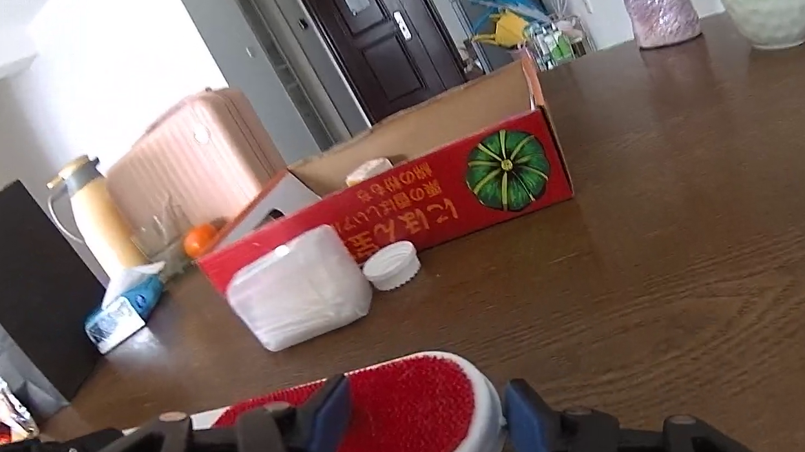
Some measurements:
Sliding the box at (479, 159) over to the bowl at (769, 14) would move it in the image in this vertical direction: up.
The white cap at (396, 261) is the target; the vertical direction the bowl at (769, 14) needs to travel in the image is down.
Carrying the bowl at (769, 14) to the white cap at (396, 261) means a horizontal move to the left in the frame.
With the bowl at (769, 14) as the reference, the box at (479, 159) lies to the left in the picture.
